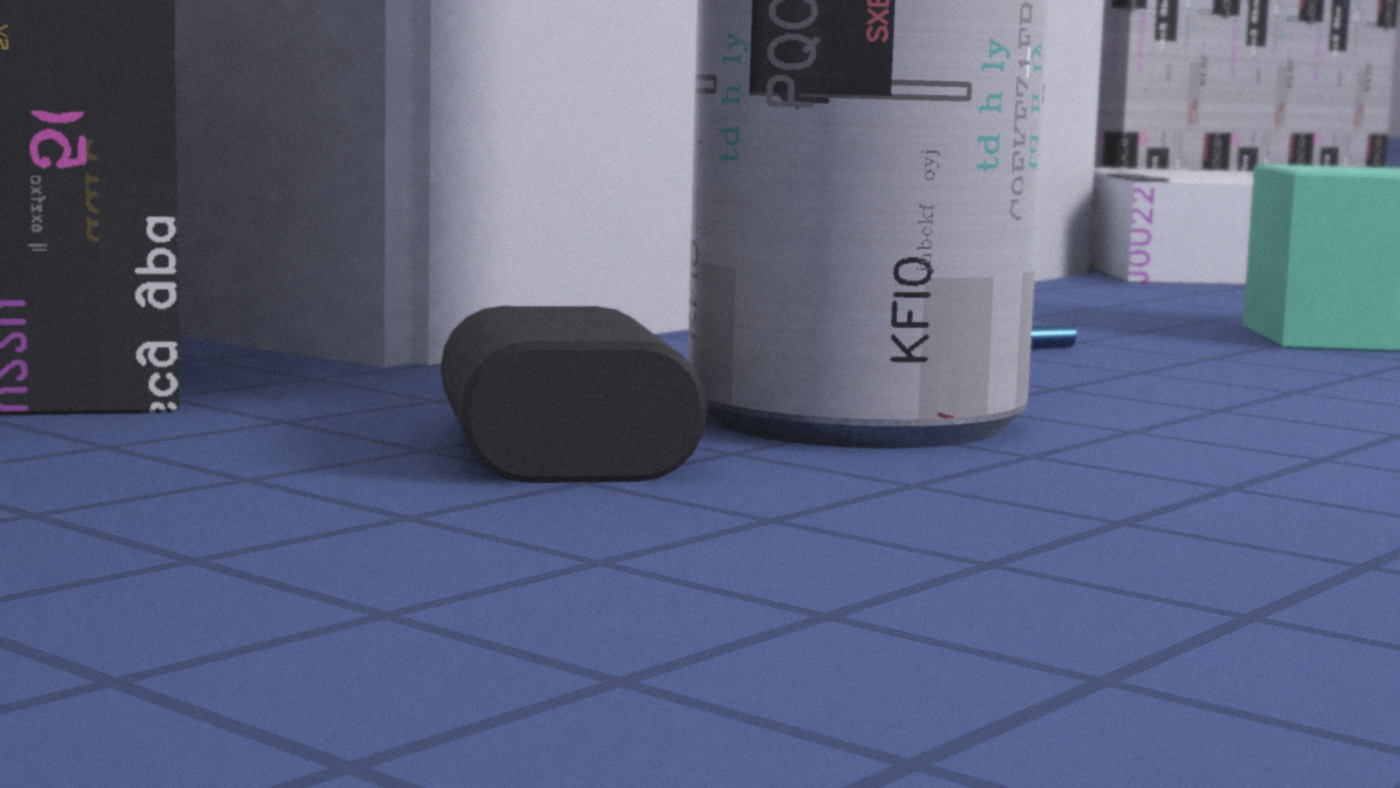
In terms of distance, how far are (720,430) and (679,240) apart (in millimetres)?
123

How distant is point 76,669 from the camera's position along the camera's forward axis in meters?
0.174

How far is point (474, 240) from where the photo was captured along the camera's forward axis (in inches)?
14.47

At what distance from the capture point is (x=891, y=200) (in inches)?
11.05

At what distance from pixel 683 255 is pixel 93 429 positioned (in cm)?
16.0

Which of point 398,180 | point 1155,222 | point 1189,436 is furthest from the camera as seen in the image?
point 1155,222

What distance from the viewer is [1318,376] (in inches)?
14.92

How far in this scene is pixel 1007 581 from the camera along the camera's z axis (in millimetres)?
214

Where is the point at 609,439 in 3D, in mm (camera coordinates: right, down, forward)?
(-12, 6, 259)

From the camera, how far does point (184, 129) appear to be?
0.382 metres

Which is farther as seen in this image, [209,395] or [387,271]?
[387,271]

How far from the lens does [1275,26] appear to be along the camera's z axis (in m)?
0.682

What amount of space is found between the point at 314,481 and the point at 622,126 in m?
0.160

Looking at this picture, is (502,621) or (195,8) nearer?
(502,621)

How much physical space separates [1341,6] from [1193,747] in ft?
1.973

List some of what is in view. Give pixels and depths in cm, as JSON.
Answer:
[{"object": "charger", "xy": [571, 395], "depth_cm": 25.7}]

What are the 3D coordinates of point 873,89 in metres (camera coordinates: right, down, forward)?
(0.024, -0.043, 0.278)

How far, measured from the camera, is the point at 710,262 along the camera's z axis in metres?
0.296
